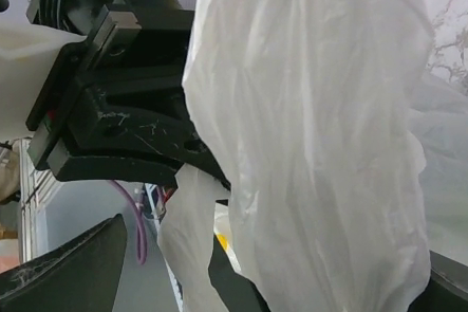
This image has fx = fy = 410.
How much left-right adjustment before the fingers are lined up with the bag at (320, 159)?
right 1.8 cm
